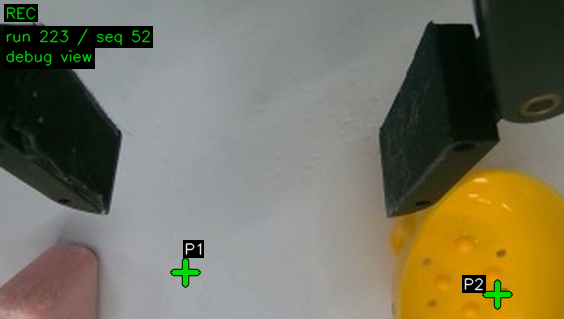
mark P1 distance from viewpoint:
221 mm.
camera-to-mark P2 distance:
180 mm.
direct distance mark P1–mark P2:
158 mm.
